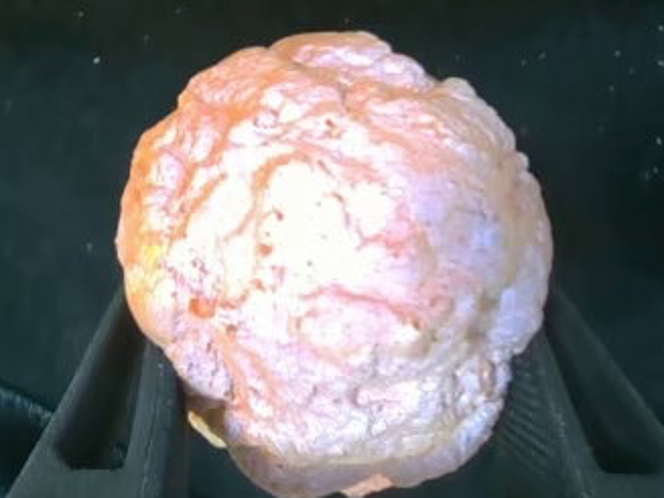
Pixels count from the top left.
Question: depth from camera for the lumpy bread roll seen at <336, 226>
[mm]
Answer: 76

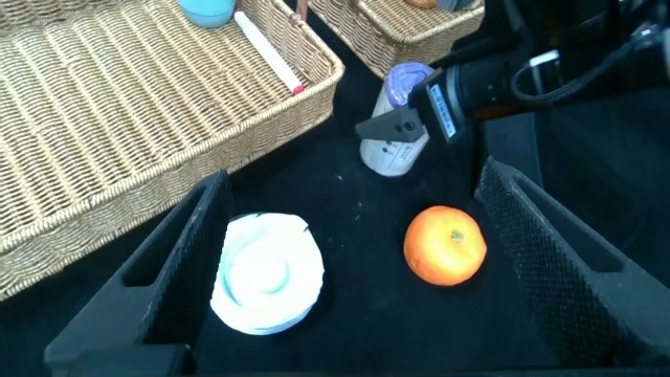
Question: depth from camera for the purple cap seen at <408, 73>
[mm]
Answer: 307

